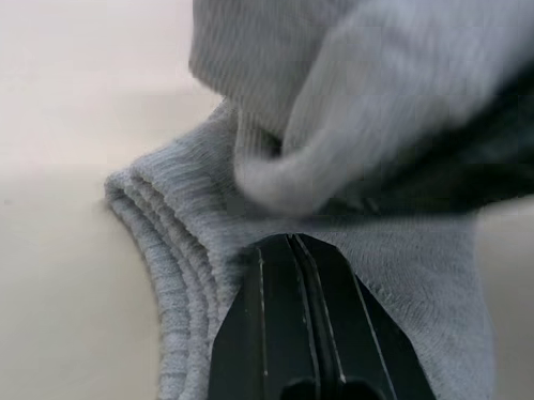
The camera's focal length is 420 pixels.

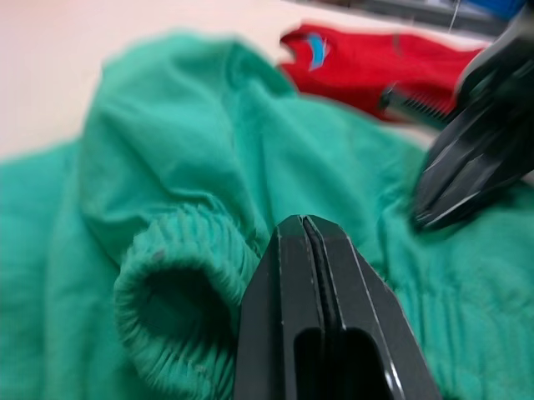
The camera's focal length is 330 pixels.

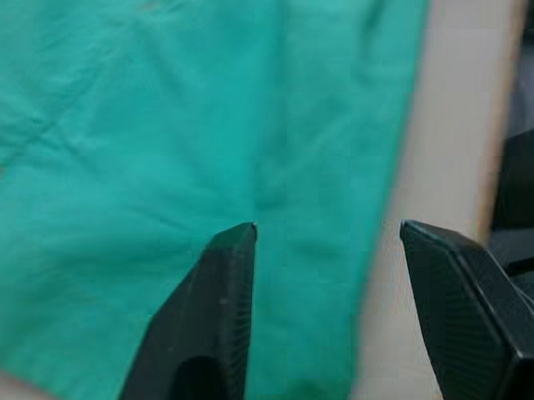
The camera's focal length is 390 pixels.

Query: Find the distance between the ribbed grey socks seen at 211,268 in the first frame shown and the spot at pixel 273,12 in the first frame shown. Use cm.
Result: Approximately 5.1 cm.
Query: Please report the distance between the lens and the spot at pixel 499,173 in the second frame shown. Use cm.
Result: Approximately 12.4 cm.
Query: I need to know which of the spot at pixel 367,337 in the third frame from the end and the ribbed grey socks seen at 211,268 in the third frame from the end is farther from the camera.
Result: The ribbed grey socks seen at 211,268 in the third frame from the end.
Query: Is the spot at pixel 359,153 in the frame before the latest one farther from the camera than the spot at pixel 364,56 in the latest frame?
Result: No.
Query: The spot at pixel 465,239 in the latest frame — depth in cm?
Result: Approximately 7.6 cm.
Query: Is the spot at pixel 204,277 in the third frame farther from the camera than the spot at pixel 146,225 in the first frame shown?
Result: No.
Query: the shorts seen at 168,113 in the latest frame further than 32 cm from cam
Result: No.
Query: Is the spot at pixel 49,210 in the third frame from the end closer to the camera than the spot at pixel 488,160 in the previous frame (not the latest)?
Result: Yes.
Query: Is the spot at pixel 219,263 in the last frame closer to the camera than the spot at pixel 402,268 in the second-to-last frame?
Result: Yes.
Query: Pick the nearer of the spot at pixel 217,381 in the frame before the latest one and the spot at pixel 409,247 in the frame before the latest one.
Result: The spot at pixel 217,381 in the frame before the latest one.
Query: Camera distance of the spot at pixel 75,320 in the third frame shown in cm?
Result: Approximately 11.3 cm.
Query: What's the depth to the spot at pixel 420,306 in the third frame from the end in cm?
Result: Approximately 9.5 cm.
